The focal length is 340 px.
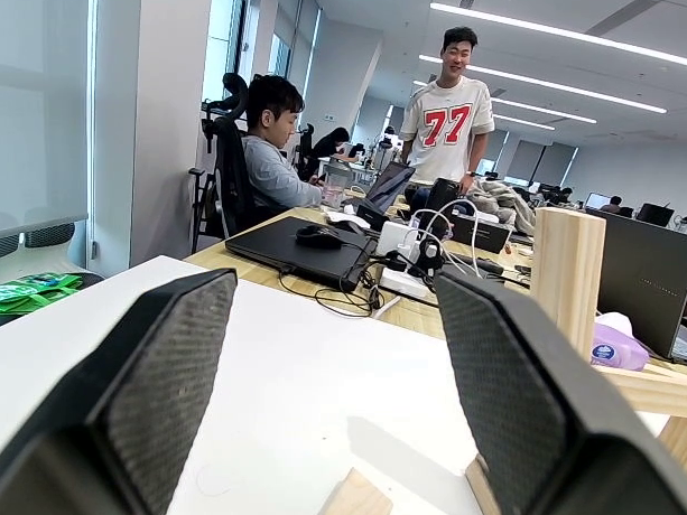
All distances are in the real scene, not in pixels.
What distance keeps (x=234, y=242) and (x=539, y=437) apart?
0.635 metres

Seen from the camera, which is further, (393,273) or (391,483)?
(393,273)

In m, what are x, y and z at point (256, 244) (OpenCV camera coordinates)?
(-0.169, -0.025, 0.651)

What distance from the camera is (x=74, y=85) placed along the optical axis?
1.259 meters

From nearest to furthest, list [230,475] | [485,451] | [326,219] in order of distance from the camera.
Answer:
[485,451], [230,475], [326,219]

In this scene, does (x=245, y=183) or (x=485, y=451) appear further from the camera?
(x=245, y=183)

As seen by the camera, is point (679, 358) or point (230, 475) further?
point (679, 358)

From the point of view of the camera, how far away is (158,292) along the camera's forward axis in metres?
0.071

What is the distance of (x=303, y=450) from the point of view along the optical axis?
0.267 metres

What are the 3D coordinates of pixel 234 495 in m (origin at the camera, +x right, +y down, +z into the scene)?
(-0.073, 0.161, 0.223)

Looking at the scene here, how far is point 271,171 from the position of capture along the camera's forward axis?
116.6cm

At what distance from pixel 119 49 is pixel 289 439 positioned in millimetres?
1481

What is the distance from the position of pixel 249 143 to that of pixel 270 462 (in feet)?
3.660

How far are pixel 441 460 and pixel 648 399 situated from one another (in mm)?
159

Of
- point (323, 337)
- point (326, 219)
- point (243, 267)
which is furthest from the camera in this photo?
point (326, 219)

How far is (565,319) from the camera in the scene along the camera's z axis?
7.72 inches

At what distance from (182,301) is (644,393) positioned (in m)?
0.288

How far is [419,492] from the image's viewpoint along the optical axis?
25.8 centimetres

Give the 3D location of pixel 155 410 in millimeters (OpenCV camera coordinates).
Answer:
(-34, 27, 60)

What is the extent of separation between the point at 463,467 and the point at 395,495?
0.249 ft

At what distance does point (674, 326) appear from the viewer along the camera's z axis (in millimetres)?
644

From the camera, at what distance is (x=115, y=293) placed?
413 mm

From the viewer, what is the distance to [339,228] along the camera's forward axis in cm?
97.5
